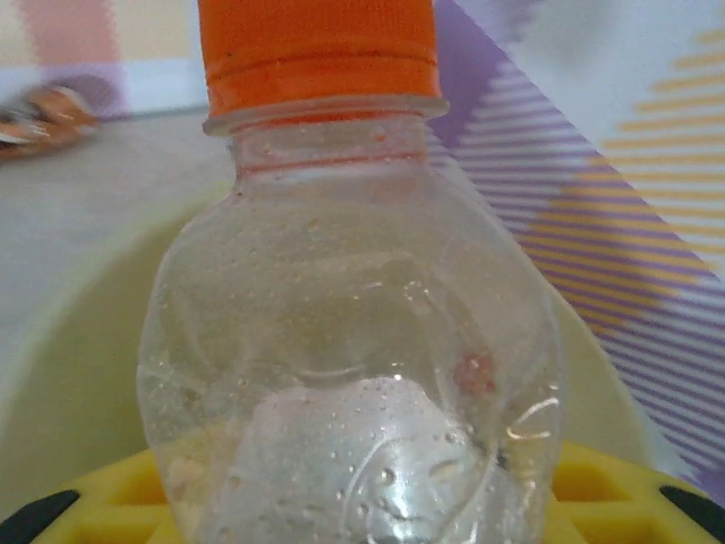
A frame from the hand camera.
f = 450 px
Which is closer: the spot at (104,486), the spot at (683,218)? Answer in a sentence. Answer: The closer one is the spot at (104,486).
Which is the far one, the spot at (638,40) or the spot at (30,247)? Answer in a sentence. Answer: The farther one is the spot at (30,247).
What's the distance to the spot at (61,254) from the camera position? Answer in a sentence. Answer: I'd say 19.3 inches.
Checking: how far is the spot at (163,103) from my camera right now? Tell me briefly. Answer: About 25.2 inches from the camera.
